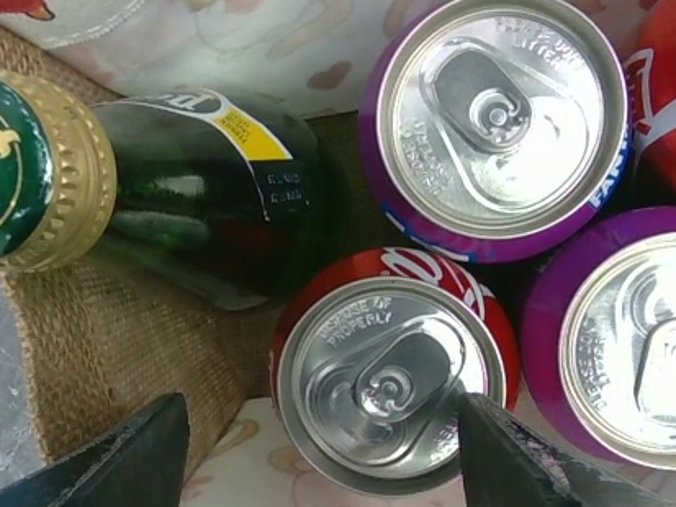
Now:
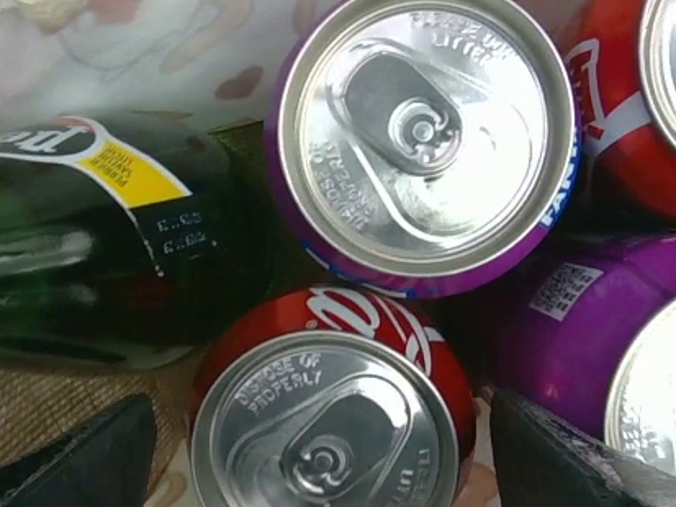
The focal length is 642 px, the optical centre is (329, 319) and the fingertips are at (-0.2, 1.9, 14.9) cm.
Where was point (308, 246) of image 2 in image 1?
[388, 209]
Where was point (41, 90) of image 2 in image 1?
[171, 61]
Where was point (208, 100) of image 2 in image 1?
[300, 88]
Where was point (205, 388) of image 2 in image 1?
[289, 327]
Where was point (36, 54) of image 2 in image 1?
[174, 30]
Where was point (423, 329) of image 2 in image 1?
[478, 285]
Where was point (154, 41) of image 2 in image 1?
[266, 31]
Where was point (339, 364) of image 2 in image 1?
[407, 307]
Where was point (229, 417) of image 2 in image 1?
[311, 350]
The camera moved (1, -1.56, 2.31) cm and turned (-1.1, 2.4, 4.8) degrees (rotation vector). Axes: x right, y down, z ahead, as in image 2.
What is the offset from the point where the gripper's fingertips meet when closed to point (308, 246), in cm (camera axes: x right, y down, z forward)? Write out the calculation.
Same point in image 1: (388, 209)
Lens distortion: small
Without the rotation = (388, 209) rotated by (1.1, -2.4, -4.8) degrees = (351, 193)
Shift in y = 193 − 246 = -53 px
Pixels from centre = 193 − 319 = -126 px
Depth = (focal length × move down − pixels from centre × move ahead) / shift = (642 × (-1.56) − (-126) × 2.31) / (-53) = (-1001.52 − (-291.06)) / (-53) = -710.46 / (-53) = 13.4 cm
Right of the camera = (x − centre x) × depth / focal length = (308 − 329) × 13.4 / 642 = -0.4 cm
Down from the camera = (y − centre y) × depth / focal length = (246 − 319) × 13.4 / 642 = -1.5 cm
Offset = (right, down, depth) − fingertips = (-0.4, -1.5, 13.4) − (-0.2, 1.9, 14.9) = (-0.2, -3.4, -1.5) cm
Between the fingers? no
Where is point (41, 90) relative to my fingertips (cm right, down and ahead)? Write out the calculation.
Same point in image 1: (171, 61)
Lens distortion: small
Without the rotation = (171, 61) rotated by (1.1, -2.4, -4.8) degrees = (119, 59)
Shift in x = 119 − 41 = 78 px
Pixels from centre = 119 − 329 = -210 px
Depth = (focal length × move right − pixels from centre × move ahead) / shift = (642 × 1 − (-210) × 2.31) / 78 = (642 − (-485.1)) / 78 = 1127.1 / 78 = 14.4 cm
Right of the camera = (x − centre x) × depth / focal length = (41 − 329) × 14.4 / 642 = -6.5 cm
Down from the camera = (y − centre y) × depth / focal length = (90 − 319) × 14.4 / 642 = -5.1 cm
Offset = (right, down, depth) − fingertips = (-6.5, -5.1, 14.4) − (-0.2, 1.9, 14.9) = (-6.3, -7.0, -0.5) cm
Between the fingers? no
